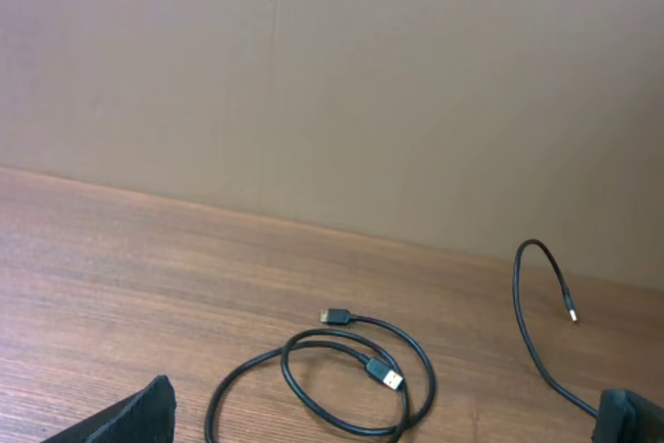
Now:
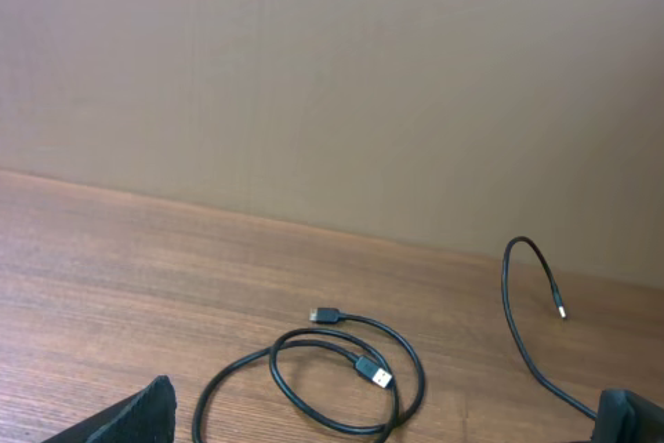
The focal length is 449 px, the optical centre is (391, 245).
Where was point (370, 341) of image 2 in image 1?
[381, 343]
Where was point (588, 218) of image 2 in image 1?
[600, 221]
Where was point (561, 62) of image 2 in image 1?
[573, 65]
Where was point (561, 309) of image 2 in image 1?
[572, 313]
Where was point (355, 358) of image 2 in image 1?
[366, 359]
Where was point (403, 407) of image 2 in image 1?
[414, 409]
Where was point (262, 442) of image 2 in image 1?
[274, 442]
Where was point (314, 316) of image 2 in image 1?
[324, 317]
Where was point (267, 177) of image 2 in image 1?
[278, 178]
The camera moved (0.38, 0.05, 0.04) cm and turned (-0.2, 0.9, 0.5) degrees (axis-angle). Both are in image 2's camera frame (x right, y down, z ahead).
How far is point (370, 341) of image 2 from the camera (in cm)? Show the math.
Same point in image 1: (381, 343)
Lens distortion: small
With the camera's turn undone = (381, 343) rotated by (0.2, -0.9, -0.5) degrees = (375, 342)
Shift in x = 375 − 370 = 5 px, too small to triangulate
Depth ≈ 42.1 cm
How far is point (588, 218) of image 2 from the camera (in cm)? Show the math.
Same point in image 1: (600, 221)
Lens distortion: small
With the camera's turn undone = (600, 221) rotated by (0.2, -0.9, -0.5) degrees = (591, 218)
Shift in x = 591 − 588 = 3 px, too small to triangulate
Depth ≈ 61.4 cm
